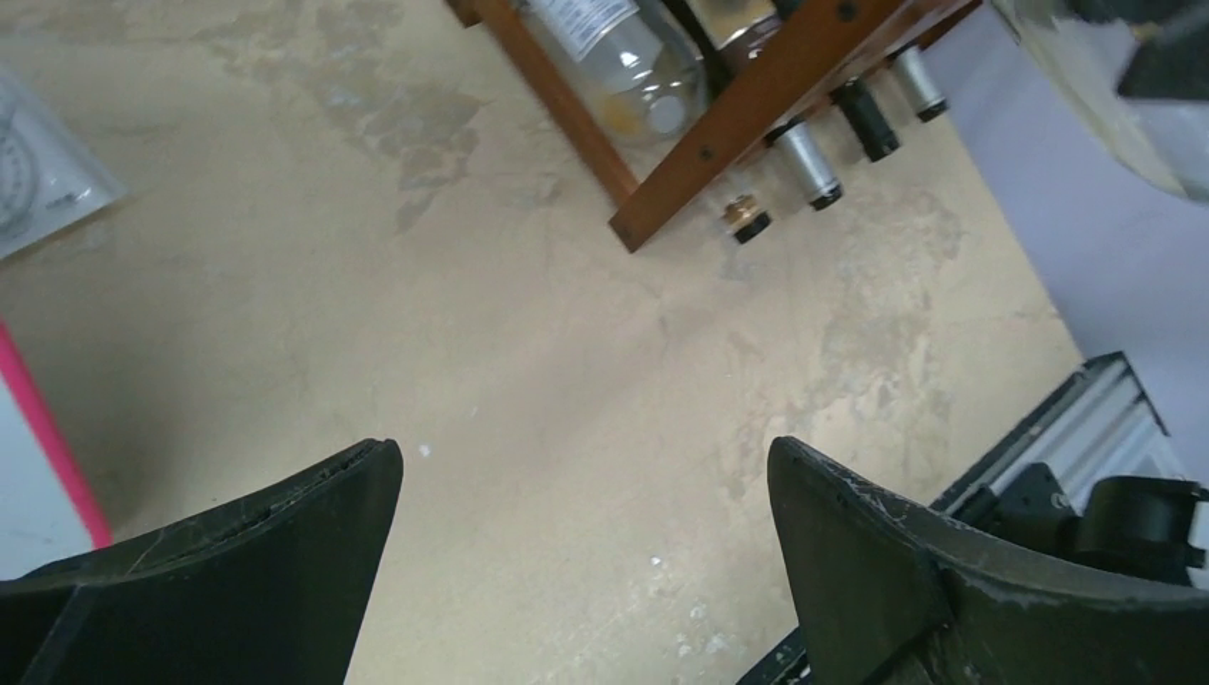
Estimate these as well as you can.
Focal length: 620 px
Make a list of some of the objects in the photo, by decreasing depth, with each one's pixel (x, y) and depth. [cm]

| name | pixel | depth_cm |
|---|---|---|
| dark wine bottle | [924, 96] | 57.5 |
| dark wine bottle | [877, 139] | 53.5 |
| clear glass bottle | [740, 214] | 43.0 |
| clear glass bottle | [642, 86] | 41.7 |
| wooden wine rack | [824, 44] | 25.8 |

